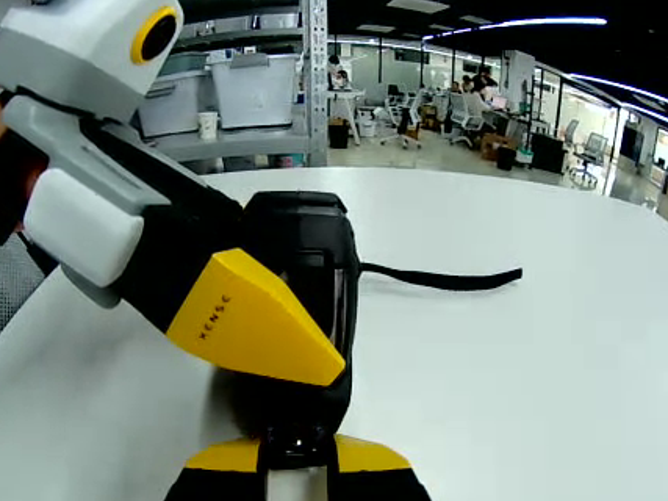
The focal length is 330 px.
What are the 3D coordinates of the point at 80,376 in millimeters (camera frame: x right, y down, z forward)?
(-141, 68, 135)

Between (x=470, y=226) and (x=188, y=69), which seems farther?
(x=188, y=69)

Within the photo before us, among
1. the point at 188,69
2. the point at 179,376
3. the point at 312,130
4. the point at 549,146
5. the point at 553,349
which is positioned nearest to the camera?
the point at 179,376

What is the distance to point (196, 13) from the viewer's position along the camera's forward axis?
1.01 m

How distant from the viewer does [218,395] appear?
0.461ft

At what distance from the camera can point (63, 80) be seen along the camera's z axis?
2.76 inches

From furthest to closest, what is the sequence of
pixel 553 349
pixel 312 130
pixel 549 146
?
pixel 549 146
pixel 312 130
pixel 553 349

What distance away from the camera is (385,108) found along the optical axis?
4354 millimetres

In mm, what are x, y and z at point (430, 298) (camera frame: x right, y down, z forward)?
(66, 31, 216)

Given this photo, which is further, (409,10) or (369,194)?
(409,10)

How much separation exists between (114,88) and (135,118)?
3.983 ft

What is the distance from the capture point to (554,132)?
4378 mm

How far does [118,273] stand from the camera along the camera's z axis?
0.218ft

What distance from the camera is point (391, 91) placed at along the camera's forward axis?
204.38 inches

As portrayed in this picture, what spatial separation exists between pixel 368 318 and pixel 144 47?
183mm

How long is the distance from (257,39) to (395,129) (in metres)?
2.91

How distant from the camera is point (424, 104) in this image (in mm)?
4908

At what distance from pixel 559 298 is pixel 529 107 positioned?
5.24 meters

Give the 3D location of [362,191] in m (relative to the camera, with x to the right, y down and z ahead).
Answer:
(0.035, -0.071, 0.396)

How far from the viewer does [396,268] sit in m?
0.25

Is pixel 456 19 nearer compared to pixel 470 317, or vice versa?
pixel 470 317

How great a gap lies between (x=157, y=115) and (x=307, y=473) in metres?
1.26

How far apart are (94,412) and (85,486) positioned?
0.140 ft
